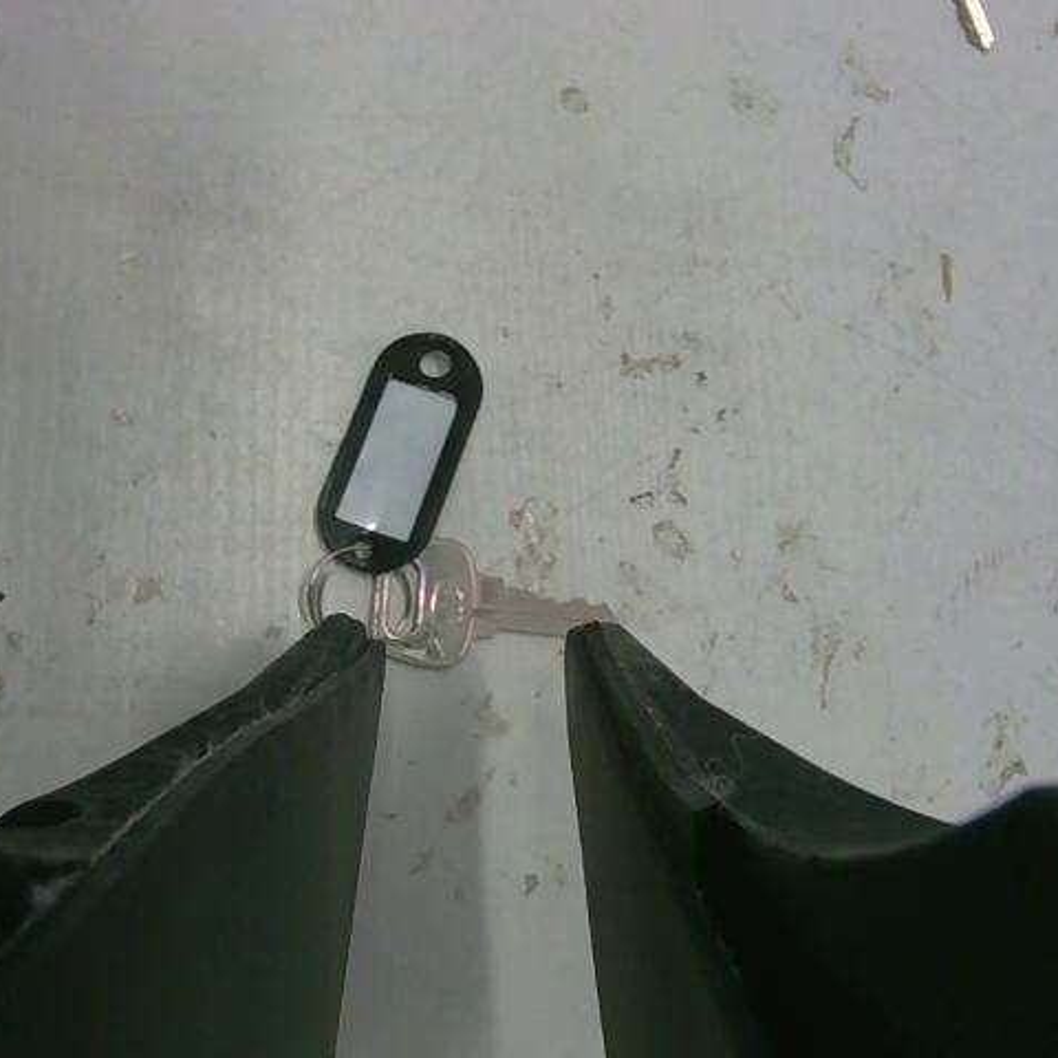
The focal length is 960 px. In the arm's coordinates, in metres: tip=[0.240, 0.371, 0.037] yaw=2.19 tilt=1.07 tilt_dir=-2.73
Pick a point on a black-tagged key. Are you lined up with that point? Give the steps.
Black-tagged key: pixel (408, 430)
Going straight down, the gripper lands at: (404, 651)
Error right in the picture ~ -0.001 m
Error up in the picture ~ 0.042 m
Picture right, in the arm's axes = (cos(yaw), sin(yaw)) = (cos(2.19), sin(2.19)) = (-0.580, 0.814)
Picture up, in the arm's axes = (-sin(yaw), cos(yaw)) = (-0.814, -0.580)
Move = error right * picture right + error up * picture up = -0.001 * (-0.580, 0.814) + 0.042 * (-0.814, -0.580) = (-0.034, -0.025) m
Target = tip + move = (0.240, 0.371) + (-0.034, -0.025) = (0.206, 0.346) m
Length of the move = sqrt((-0.034)**2 + (-0.025)**2) = 0.042 m
Lined up (within 0.02 m)? 0.042 >= 0.02, so no
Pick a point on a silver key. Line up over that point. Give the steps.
Silver key: pixel (466, 607)
Going straight down, the gripper lands at: (404, 651)
Error right in the picture ~ 0.012 m
Error up in the picture ~ 0.008 m
Picture right, in the arm's axes = (cos(yaw), sin(yaw)) = (cos(2.19), sin(2.19)) = (-0.580, 0.814)
Picture up, in the arm's axes = (-sin(yaw), cos(yaw)) = (-0.814, -0.580)
Move = error right * picture right + error up * picture up = 0.012 * (-0.580, 0.814) + 0.008 * (-0.814, -0.580) = (-0.013, 0.005) m
Target = tip + move = (0.240, 0.371) + (-0.013, 0.005) = (0.227, 0.376) m
Length of the move = sqrt((-0.013)**2 + 0.005**2) = 0.014 m
Lined up before moving (within 0.02 m)? 0.014 < 0.02, so yes
